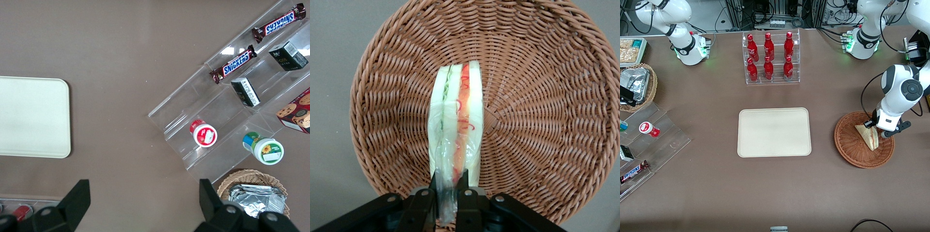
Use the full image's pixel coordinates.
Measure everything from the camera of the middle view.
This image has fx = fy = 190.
**From where the camera sits, does point (491,199) lie nearer than the basket located at (542,96)? Answer yes or no.**
Yes.

**0.14 m — is point (362,203) closer than that to the camera? Answer yes or no.**
No.

**What distance is point (571,185) from the camera at (m)?**
0.223

**Tell me the distance from the viewpoint to point (600,92). Use m.**
0.202

**How far off is point (538,73) from whoever took this picture (m)?**
0.229

**Has point (516,109) got more than 0.5 m of space between it and the camera? Answer yes or no.**
No.

**So how far away from us is point (415,170) in this picture (m)?**
0.252

